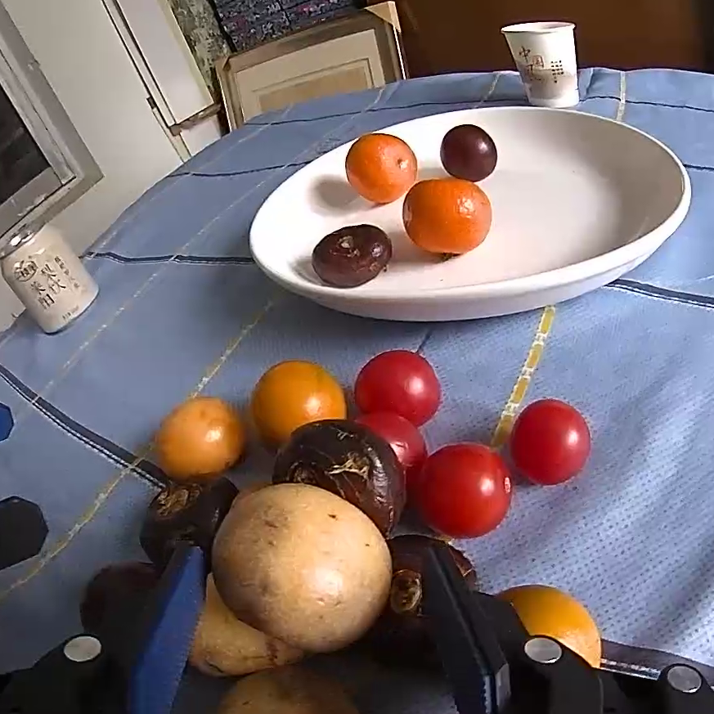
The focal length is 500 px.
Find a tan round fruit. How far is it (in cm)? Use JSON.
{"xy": [301, 563], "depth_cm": 10.6}
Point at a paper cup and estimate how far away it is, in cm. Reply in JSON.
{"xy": [541, 46], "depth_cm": 32.6}
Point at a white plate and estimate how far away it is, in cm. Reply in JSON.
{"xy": [587, 194], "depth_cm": 24.7}
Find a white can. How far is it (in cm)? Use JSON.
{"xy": [42, 267], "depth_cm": 35.8}
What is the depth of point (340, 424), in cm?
14.6
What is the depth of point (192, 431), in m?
0.20
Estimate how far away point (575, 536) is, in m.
0.14
